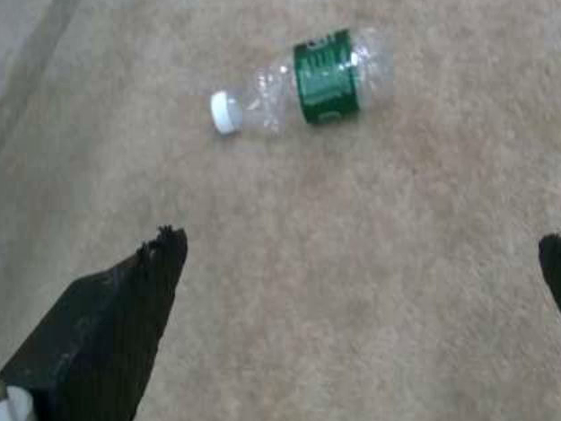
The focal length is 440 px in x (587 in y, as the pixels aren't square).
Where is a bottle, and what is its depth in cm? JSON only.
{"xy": [333, 76], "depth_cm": 40.2}
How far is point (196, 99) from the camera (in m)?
0.493
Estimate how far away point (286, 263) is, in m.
0.392
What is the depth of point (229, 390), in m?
0.354
